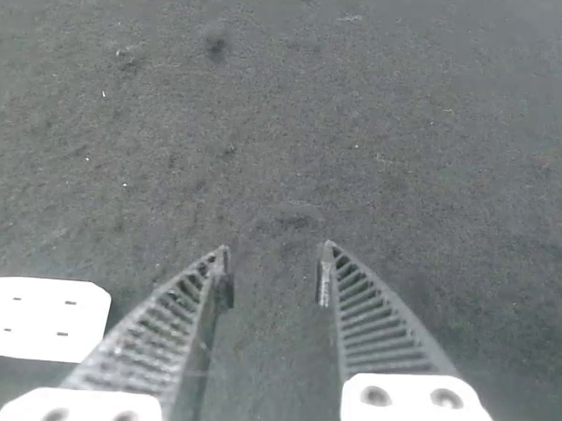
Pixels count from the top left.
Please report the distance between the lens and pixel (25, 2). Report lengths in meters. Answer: About 0.269 m from the camera.
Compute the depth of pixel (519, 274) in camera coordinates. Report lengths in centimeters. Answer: It's about 19.6 cm away.
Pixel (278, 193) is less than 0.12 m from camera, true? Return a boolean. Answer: false
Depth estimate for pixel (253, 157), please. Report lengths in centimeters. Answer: It's about 22.0 cm away.
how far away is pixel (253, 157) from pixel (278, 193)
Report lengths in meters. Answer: It's about 0.025 m.
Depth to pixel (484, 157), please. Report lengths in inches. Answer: It's about 8.8 in away.
